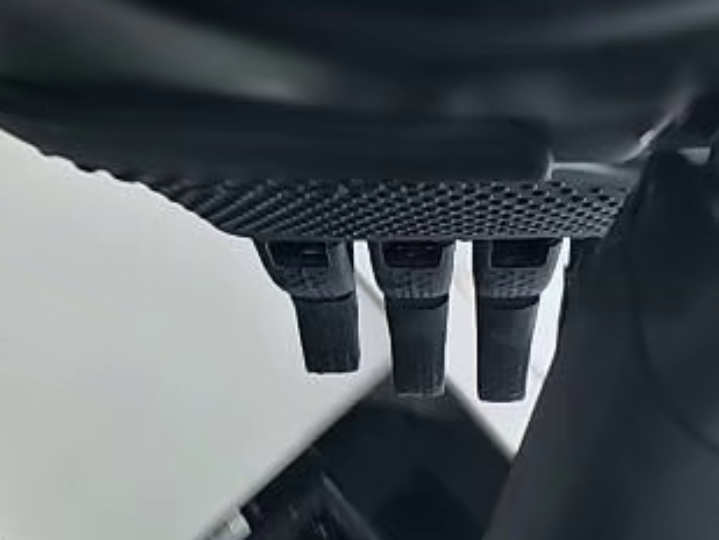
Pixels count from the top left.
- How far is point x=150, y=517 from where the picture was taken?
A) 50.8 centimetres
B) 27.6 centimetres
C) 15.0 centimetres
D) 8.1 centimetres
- A
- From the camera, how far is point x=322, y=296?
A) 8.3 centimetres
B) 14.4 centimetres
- B
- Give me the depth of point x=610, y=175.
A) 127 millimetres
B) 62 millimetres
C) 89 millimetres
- B
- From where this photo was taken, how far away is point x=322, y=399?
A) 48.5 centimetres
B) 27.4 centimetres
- A
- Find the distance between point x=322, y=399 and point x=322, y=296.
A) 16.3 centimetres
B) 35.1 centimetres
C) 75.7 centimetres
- B
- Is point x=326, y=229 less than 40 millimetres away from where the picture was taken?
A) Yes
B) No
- B
